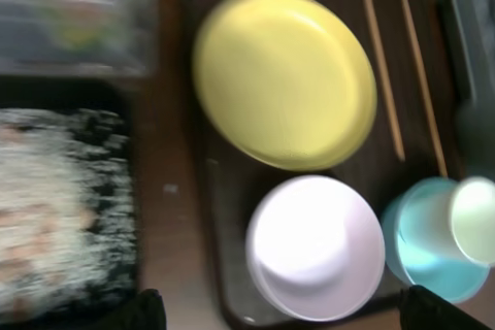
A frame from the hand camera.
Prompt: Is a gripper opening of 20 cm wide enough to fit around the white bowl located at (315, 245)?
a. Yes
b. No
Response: a

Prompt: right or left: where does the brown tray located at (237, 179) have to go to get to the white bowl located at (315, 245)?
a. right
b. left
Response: a

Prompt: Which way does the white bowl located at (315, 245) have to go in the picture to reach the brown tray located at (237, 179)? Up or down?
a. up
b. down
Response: a

